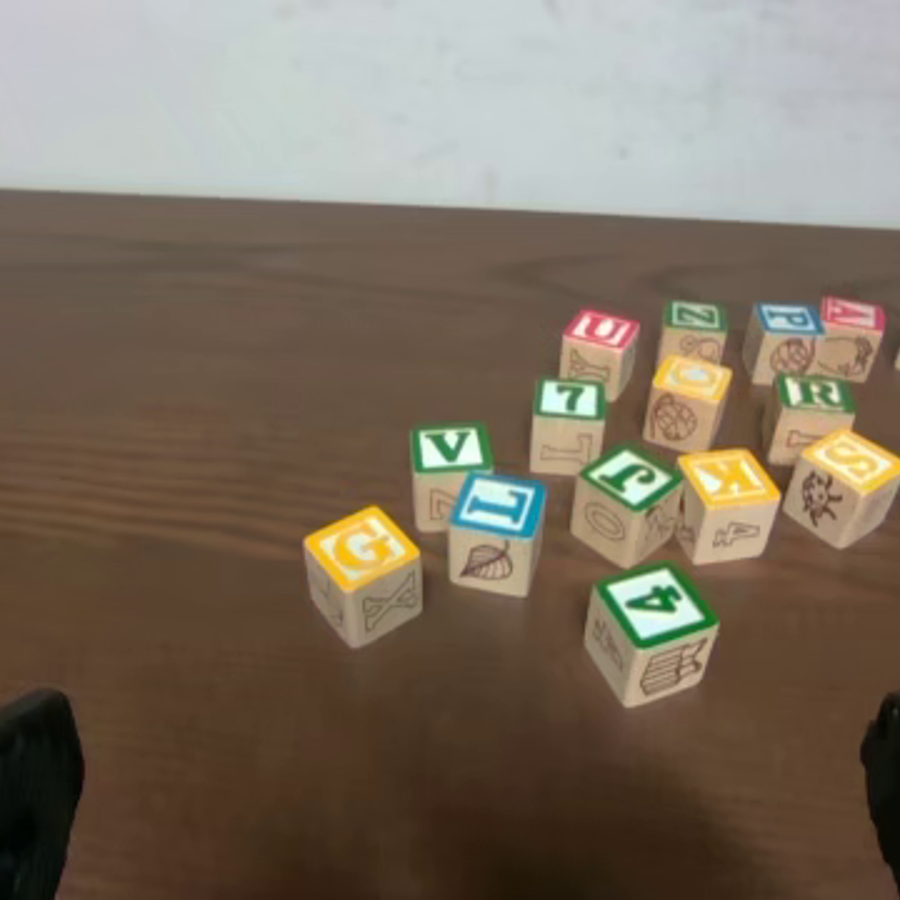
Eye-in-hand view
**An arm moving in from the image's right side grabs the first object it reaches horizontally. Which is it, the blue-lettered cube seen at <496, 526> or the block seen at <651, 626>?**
the block

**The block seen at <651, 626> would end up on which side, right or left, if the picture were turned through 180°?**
left

